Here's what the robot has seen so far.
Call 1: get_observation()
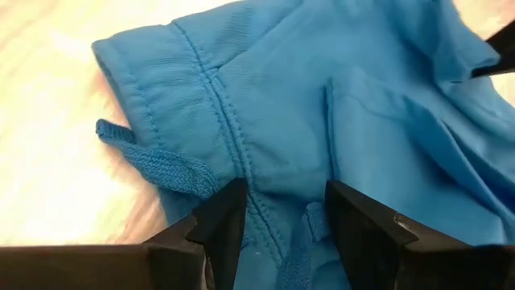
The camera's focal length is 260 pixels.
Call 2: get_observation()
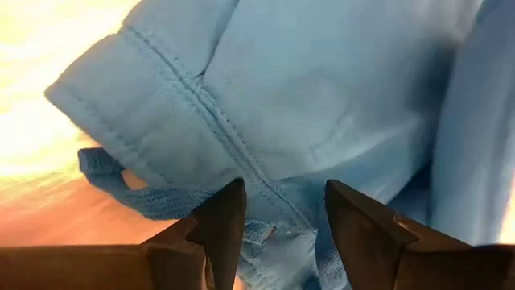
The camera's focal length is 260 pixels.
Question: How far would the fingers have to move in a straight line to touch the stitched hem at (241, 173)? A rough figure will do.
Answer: Roughly 2 centimeters

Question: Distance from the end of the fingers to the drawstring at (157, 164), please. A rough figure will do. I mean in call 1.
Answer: Roughly 5 centimeters

